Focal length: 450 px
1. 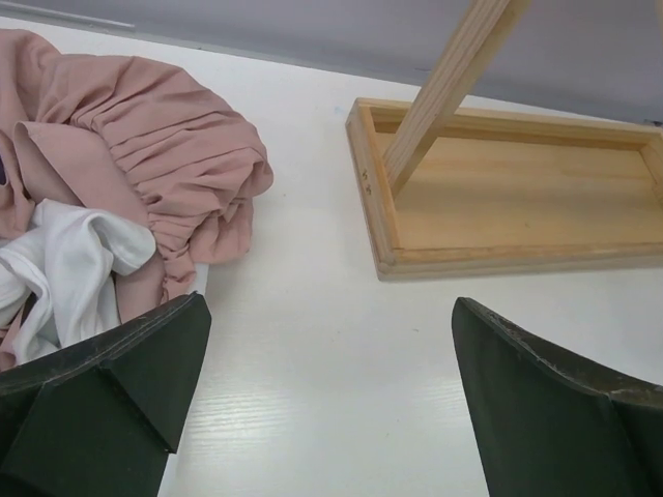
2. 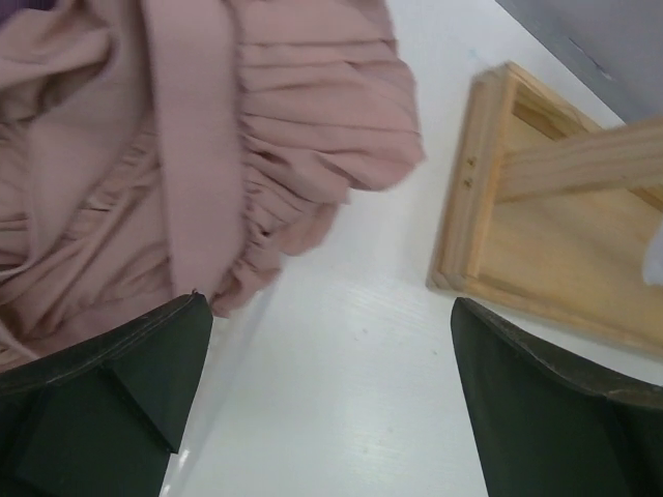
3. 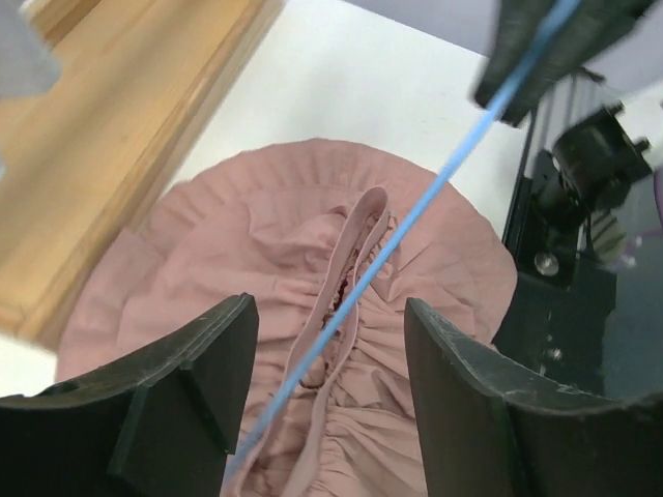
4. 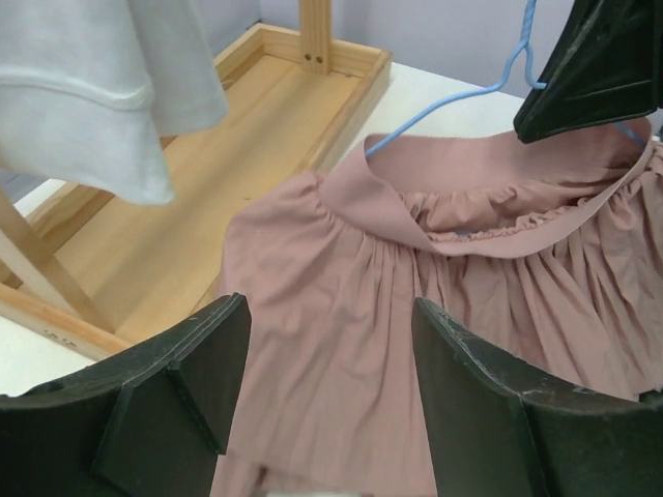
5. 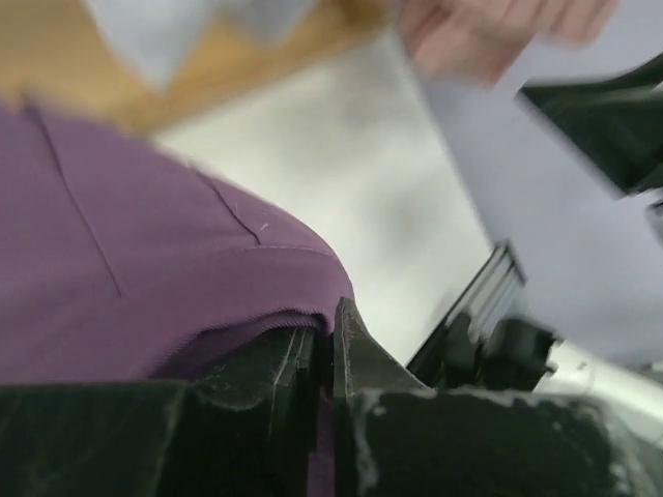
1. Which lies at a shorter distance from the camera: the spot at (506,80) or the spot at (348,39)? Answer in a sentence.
In this photo, of the spot at (506,80) and the spot at (348,39), the one closer to the camera is the spot at (348,39).
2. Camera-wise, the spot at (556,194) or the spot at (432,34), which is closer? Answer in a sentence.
Between the spot at (556,194) and the spot at (432,34), the one that comes first in depth is the spot at (432,34).
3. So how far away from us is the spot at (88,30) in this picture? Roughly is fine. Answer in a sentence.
Along the camera's viewing axis, the spot at (88,30) is 40 centimeters out.
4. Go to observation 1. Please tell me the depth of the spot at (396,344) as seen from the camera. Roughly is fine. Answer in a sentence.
The distance from the camera to the spot at (396,344) is 49 centimeters.
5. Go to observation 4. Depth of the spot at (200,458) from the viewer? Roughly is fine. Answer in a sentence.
The camera sees the spot at (200,458) at a depth of 10 centimeters.
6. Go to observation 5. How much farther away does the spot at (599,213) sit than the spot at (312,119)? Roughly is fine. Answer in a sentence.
Along the viewing axis, the spot at (599,213) lies beyond the spot at (312,119) by 14 centimeters.
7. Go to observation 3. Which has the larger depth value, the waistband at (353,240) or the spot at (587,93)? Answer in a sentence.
Depth comparison of the waistband at (353,240) and the spot at (587,93): the farther is the spot at (587,93).
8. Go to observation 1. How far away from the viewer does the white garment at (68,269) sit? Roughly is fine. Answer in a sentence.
The distance between the camera and the white garment at (68,269) comes out to 30 centimeters.
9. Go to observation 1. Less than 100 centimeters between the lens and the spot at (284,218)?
Yes
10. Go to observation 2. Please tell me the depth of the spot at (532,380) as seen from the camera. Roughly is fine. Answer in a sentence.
From the lens, the spot at (532,380) is about 8 centimeters away.
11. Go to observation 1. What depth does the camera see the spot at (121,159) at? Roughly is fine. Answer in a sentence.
From the look of it, the spot at (121,159) is 34 centimeters from the camera.
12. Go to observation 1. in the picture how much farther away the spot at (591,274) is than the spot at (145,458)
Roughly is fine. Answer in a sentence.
The depth gap between the spot at (145,458) and the farther spot at (591,274) is 51 centimeters.
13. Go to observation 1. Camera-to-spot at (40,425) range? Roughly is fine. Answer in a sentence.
The scene depth at the spot at (40,425) is 7 centimeters.
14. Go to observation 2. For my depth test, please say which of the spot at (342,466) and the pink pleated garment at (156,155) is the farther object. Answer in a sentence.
Comparing the pink pleated garment at (156,155) and the spot at (342,466), the more distant object is the spot at (342,466).
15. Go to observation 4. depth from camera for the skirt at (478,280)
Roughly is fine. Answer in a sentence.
The depth of the skirt at (478,280) is 36 centimeters.
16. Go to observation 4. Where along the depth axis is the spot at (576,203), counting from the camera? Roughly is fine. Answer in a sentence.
The distance from the camera to the spot at (576,203) is 34 centimeters.
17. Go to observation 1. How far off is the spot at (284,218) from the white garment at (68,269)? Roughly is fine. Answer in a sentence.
The distance separating the white garment at (68,269) and the spot at (284,218) is roughly 26 centimeters.
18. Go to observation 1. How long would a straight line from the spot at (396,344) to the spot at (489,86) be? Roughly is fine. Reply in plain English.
Straight-line distance, the spot at (396,344) to the spot at (489,86): 52 centimeters.
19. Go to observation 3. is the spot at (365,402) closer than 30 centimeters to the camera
No
